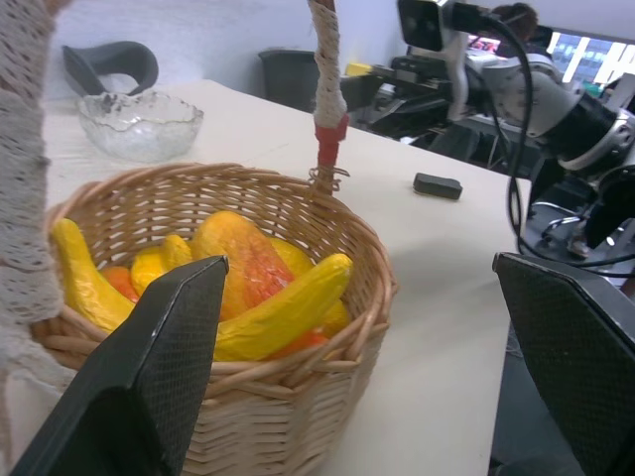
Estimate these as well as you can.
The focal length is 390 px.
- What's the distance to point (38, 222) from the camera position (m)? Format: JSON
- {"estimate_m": 0.118}
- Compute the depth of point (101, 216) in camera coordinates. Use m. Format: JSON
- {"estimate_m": 0.233}
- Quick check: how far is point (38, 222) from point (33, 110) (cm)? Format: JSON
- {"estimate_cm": 3.3}
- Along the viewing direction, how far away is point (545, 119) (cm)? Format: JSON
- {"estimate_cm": 34.1}
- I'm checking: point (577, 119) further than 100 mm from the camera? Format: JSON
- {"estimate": true}
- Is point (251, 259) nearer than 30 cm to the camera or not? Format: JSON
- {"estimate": true}
